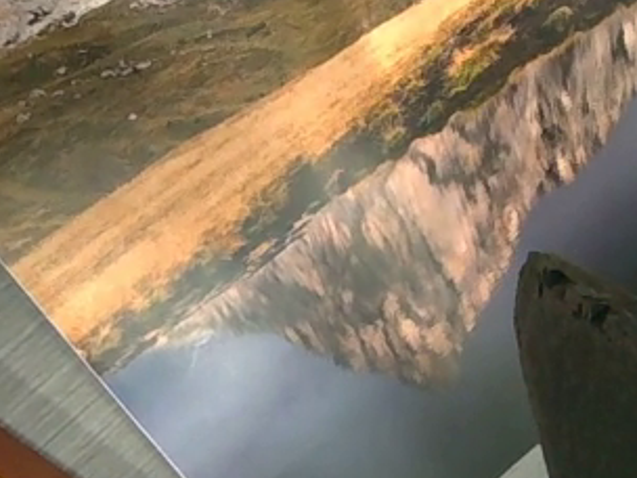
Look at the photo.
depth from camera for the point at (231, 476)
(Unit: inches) Looks like 8 in.
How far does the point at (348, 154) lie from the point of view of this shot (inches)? 7 in from the camera.
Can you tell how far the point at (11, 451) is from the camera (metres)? Estimated at 0.17 m.
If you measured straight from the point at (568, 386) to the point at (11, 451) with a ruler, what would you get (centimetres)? ~10 cm
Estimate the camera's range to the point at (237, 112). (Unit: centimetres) The camera is 16 cm from the point at (237, 112).
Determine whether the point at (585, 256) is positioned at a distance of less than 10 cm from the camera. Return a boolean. False
